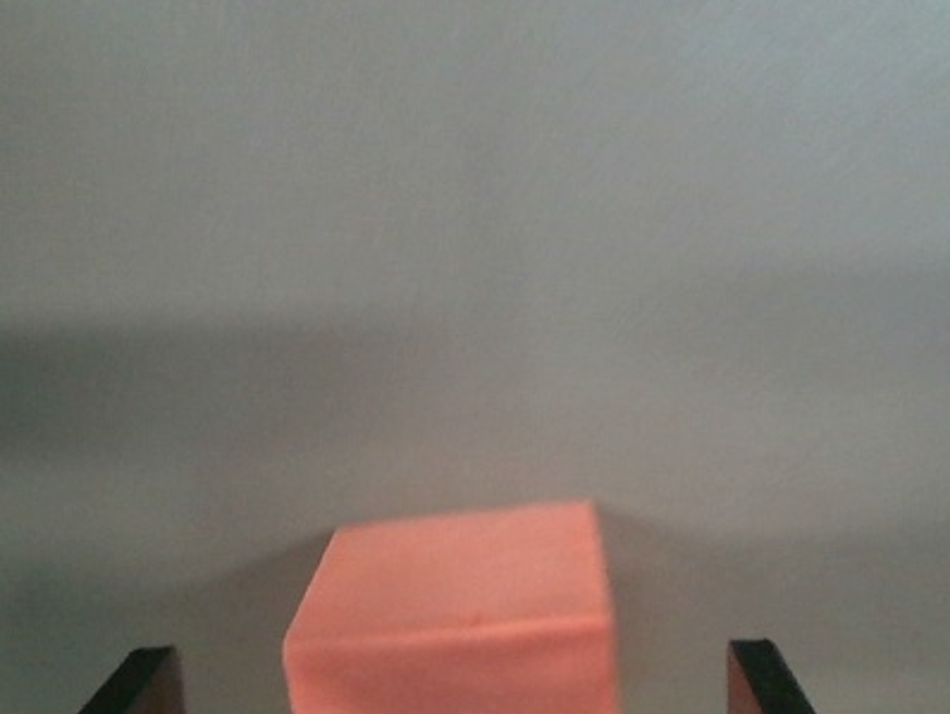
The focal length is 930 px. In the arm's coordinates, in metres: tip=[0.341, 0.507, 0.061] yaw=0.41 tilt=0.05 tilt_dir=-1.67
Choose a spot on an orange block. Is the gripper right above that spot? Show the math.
Orange block: pixel (457, 698)
Spot straight below the gripper: (460, 655)
Offset right in the picture ~ -0.001 m
Offset up in the picture ~ -0.007 m
Picture right, in the arm's axes = (cos(yaw), sin(yaw)) = (cos(0.41), sin(0.41)) = (0.917, 0.399)
Picture up, in the arm's axes = (-sin(yaw), cos(yaw)) = (-0.399, 0.917)
Move = offset right * picture right + offset up * picture up = -0.001 * (0.917, 0.399) + (-0.007) * (-0.399, 0.917) = (0.002, -0.007) m
New position = tip + move = (0.341, 0.507) + (0.002, -0.007) = (0.343, 0.500) m
Length of the move = sqrt(0.002**2 + (-0.007)**2) = 0.007 m
Lined up (within 0.02 m)? 0.007 < 0.02, so yes
